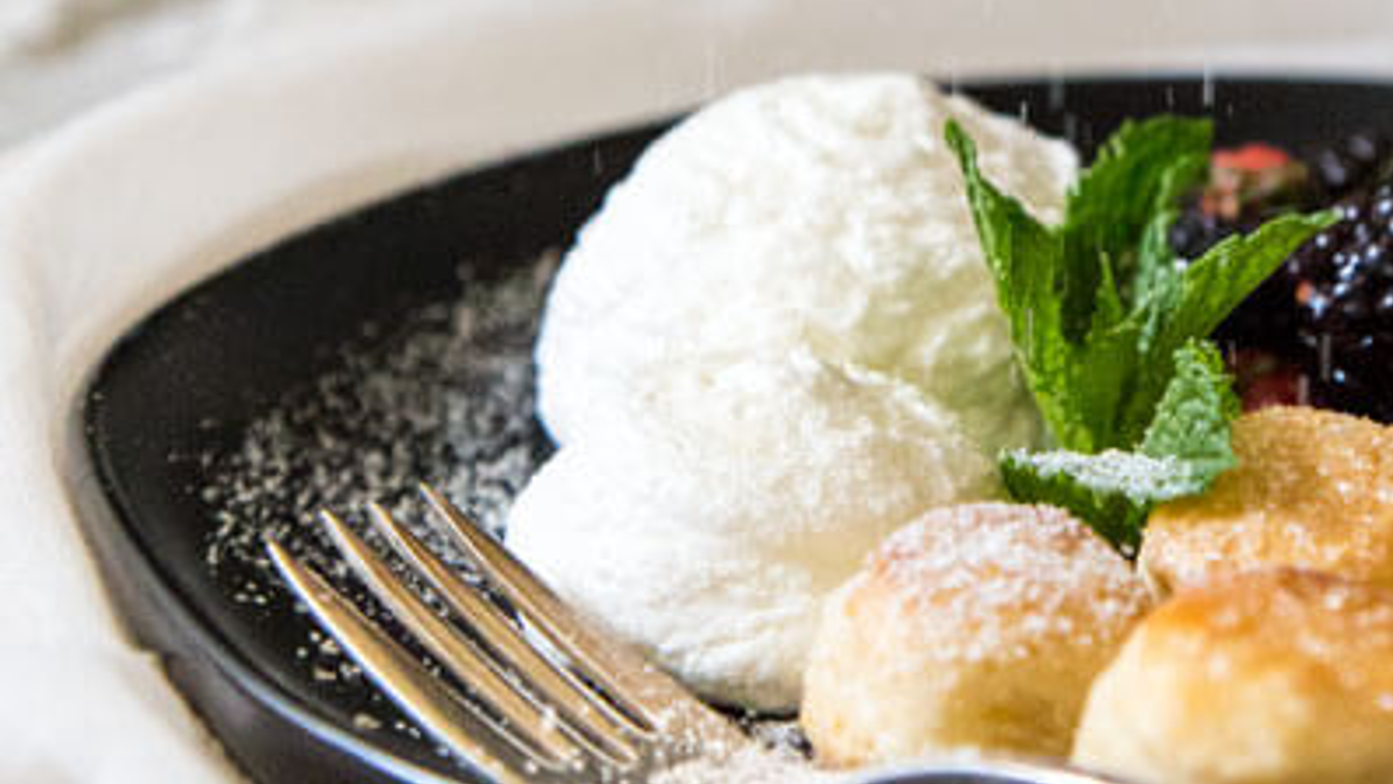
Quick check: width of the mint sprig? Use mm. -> 38
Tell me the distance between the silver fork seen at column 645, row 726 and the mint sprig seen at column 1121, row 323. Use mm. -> 88
